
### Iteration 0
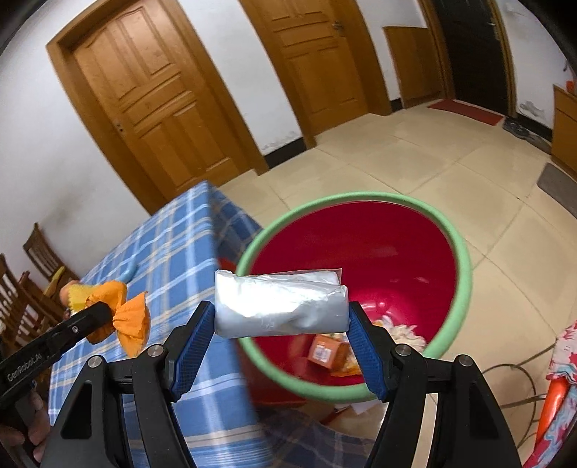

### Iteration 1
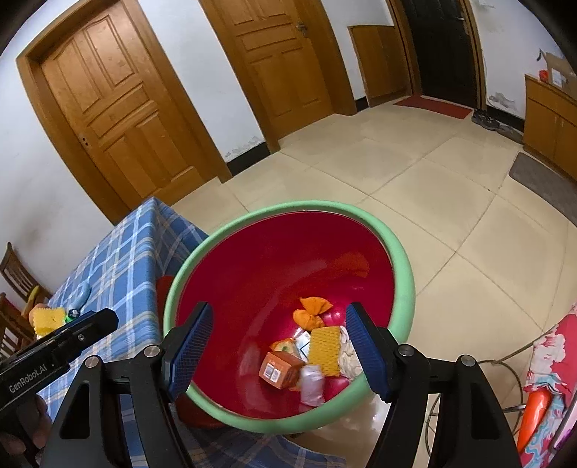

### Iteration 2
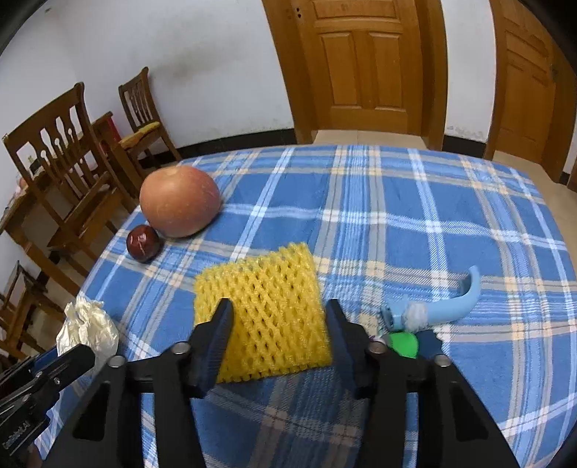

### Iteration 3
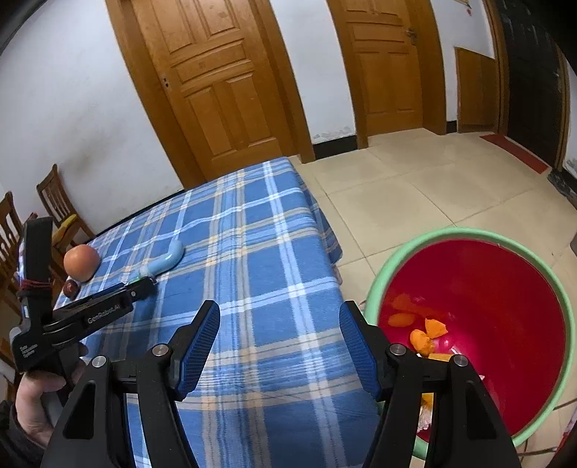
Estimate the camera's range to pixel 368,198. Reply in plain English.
Along the camera's viewing axis, pixel 368,198 is 1.15 m out.
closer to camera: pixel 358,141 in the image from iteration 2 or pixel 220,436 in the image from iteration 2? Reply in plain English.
Of pixel 220,436 in the image from iteration 2 and pixel 358,141 in the image from iteration 2, the one nearer the lens is pixel 220,436 in the image from iteration 2.
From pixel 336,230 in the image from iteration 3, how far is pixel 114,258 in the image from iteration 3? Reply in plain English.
The Euclidean distance from pixel 336,230 in the image from iteration 3 to pixel 114,258 in the image from iteration 3 measures 0.88 m.
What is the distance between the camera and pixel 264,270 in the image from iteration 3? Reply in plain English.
Pixel 264,270 in the image from iteration 3 has a depth from the camera of 0.21 m.
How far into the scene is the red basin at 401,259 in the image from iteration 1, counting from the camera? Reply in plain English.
Looking through the camera, the red basin at 401,259 in the image from iteration 1 is about 0.15 m away.
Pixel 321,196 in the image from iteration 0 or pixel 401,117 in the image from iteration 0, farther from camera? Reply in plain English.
Between pixel 321,196 in the image from iteration 0 and pixel 401,117 in the image from iteration 0, the object deeper in the scene is pixel 401,117 in the image from iteration 0.
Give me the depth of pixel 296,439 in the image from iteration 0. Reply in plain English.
The estimated depth of pixel 296,439 in the image from iteration 0 from the camera is 0.18 m.
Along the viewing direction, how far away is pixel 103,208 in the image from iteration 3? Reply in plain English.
As far as I can tell, pixel 103,208 in the image from iteration 3 is 1.41 m from the camera.
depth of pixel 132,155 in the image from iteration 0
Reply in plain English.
Pixel 132,155 in the image from iteration 0 sits 1.41 m from the camera.
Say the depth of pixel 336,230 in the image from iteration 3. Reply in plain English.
Along the camera's viewing axis, pixel 336,230 in the image from iteration 3 is 1.02 m out.
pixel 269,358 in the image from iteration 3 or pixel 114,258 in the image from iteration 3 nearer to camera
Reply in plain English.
Of pixel 114,258 in the image from iteration 3 and pixel 269,358 in the image from iteration 3, the one nearer the lens is pixel 269,358 in the image from iteration 3.
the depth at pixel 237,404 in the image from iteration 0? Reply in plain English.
The z-distance from the camera to pixel 237,404 in the image from iteration 0 is 0.13 m.
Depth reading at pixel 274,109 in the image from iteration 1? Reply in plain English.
Looking through the camera, pixel 274,109 in the image from iteration 1 is about 1.73 m away.
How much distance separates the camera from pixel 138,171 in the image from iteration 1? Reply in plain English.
In camera coordinates, pixel 138,171 in the image from iteration 1 has a depth of 1.45 m.
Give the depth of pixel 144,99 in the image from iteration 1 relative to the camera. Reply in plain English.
The estimated depth of pixel 144,99 in the image from iteration 1 from the camera is 1.19 m.
